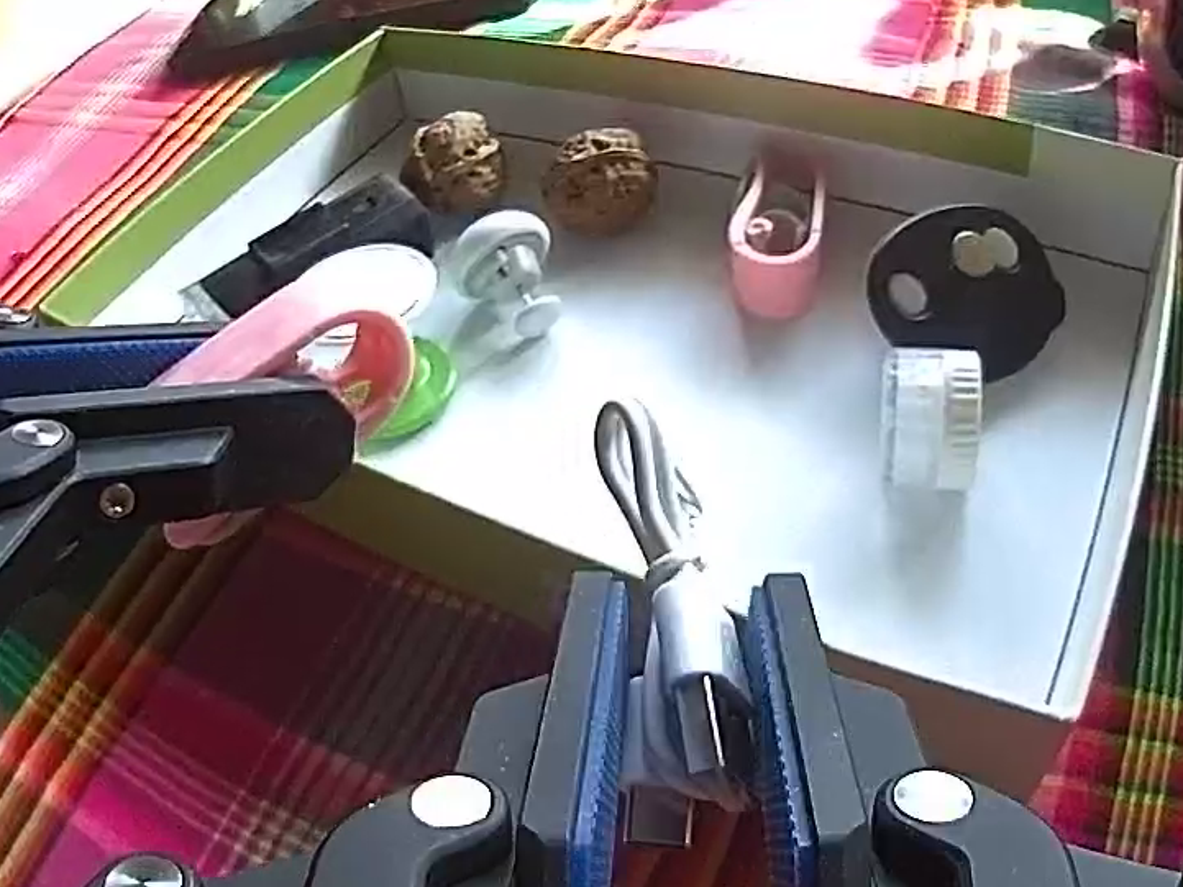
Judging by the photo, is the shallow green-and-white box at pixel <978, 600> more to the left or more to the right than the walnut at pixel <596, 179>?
right
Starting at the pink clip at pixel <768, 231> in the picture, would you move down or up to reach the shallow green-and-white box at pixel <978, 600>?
down
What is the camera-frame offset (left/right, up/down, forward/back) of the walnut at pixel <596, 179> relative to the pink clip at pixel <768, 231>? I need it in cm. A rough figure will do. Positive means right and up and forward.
[-4, +1, +1]
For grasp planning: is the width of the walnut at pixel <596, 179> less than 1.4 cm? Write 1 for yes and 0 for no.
0
